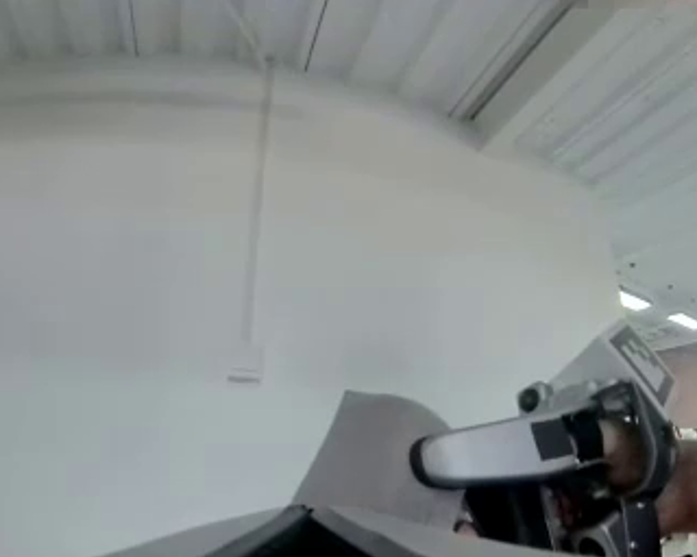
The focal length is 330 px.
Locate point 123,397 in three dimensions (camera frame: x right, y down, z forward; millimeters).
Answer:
(-581, 287, 690)

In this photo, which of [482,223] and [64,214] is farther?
[482,223]

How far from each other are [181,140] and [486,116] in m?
1.322

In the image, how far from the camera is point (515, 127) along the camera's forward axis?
1.406m

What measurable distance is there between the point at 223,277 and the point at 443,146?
1099 millimetres

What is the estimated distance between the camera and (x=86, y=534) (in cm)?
51.0

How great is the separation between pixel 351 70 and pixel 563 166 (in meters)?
1.290

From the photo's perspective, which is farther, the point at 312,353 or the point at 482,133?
the point at 482,133

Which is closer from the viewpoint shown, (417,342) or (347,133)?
(417,342)

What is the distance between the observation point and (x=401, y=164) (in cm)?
130.5

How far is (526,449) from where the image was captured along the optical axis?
127mm

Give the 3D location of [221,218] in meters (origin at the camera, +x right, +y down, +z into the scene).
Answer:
(-0.381, -0.193, 0.969)

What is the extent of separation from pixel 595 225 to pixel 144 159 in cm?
221.1

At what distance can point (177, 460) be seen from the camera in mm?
676

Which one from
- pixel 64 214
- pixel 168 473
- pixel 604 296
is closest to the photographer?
pixel 168 473

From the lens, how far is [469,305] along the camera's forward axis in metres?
1.163

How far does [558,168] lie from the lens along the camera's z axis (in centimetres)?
179.2

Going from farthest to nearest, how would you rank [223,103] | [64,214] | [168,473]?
[223,103] → [64,214] → [168,473]

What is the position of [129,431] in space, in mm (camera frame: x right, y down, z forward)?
(-557, 374, 662)

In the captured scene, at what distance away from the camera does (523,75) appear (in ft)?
4.228

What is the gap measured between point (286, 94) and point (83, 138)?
0.763 m

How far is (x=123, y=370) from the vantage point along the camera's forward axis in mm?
715

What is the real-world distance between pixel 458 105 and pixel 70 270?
170.1 cm
